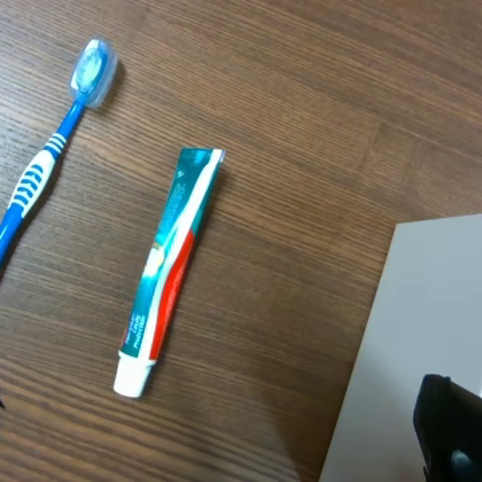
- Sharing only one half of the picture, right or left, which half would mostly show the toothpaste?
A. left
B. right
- A. left
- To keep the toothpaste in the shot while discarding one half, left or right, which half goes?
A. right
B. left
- A. right
